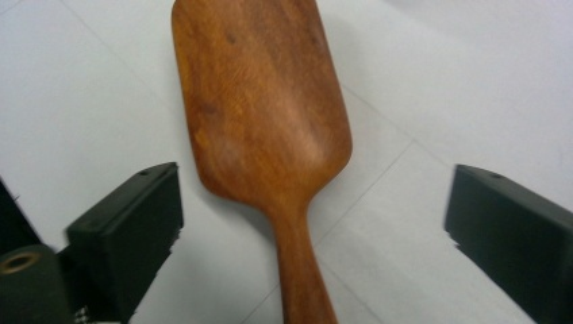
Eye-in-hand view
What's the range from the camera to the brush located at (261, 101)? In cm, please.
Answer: About 14.3 cm
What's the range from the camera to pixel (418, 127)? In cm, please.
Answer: About 18.2 cm
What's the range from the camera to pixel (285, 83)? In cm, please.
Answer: About 14.4 cm
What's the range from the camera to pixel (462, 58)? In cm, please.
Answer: About 19.6 cm
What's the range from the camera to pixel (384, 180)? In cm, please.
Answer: About 17.3 cm
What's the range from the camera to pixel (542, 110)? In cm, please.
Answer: About 18.1 cm
